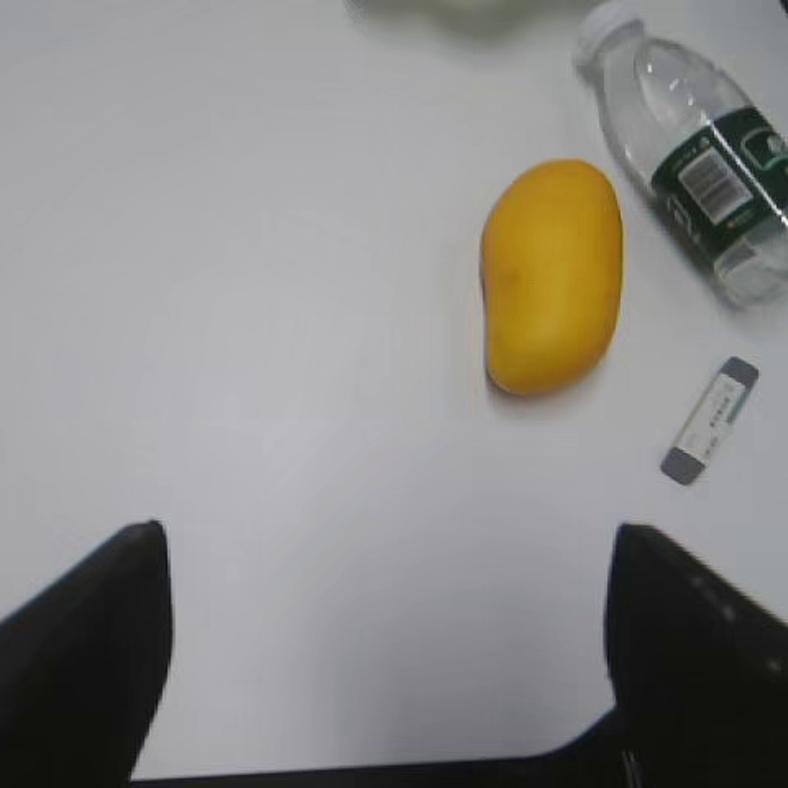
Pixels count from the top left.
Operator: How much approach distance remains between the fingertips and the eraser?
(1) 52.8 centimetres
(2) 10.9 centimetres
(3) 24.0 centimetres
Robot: 3
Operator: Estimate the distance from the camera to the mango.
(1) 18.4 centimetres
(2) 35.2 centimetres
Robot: 2
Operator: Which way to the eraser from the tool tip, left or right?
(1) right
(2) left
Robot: 1
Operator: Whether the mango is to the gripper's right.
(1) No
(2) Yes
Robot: 2
